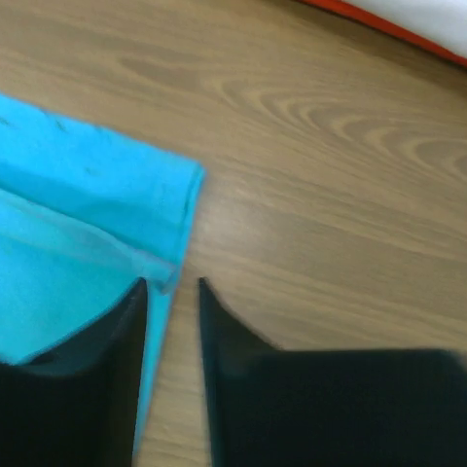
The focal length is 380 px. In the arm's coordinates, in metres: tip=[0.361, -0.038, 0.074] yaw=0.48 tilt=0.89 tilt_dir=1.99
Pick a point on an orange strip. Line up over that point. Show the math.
Orange strip: pixel (413, 38)
Going straight down, the gripper lands at: (166, 273)
Gap right in the picture ≈ 0.132 m
Gap up in the picture ≈ 0.125 m
Picture right, in the arm's axes = (cos(yaw), sin(yaw)) = (cos(0.48), sin(0.48)) = (0.887, 0.462)
Picture up, in the arm's axes = (-sin(yaw), cos(yaw)) = (-0.462, 0.887)
Move = gap right × picture right + gap up × picture up = 0.132 × (0.887, 0.462) + 0.125 × (-0.462, 0.887) = (0.059, 0.172) m
Target = tip + move = (0.361, -0.038) + (0.059, 0.172) = (0.420, 0.134) m
Distance to move = √(0.059² + 0.172²) = 0.182 m
Lined up to begin with (within 0.02 m)? 0.182 ≥ 0.02, so no
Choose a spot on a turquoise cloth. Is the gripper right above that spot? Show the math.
Turquoise cloth: pixel (20, 214)
Going straight down, the gripper lands at: (166, 273)
Gap right in the picture ≈ -0.077 m
Gap up in the picture ≈ 0.032 m
Picture right, in the arm's axes = (cos(yaw), sin(yaw)) = (cos(0.48), sin(0.48)) = (0.887, 0.462)
Picture up, in the arm's axes = (-sin(yaw), cos(yaw)) = (-0.462, 0.887)
Move = gap right × picture right + gap up × picture up = -0.077 × (0.887, 0.462) + 0.032 × (-0.462, 0.887) = (-0.083, -0.007) m
Target = tip + move = (0.361, -0.038) + (-0.083, -0.007) = (0.278, -0.045) m
Distance to move = √((-0.083)² + (-0.007)²) = 0.083 m
Lined up (within 0.02 m)? 0.083 ≥ 0.02, so no
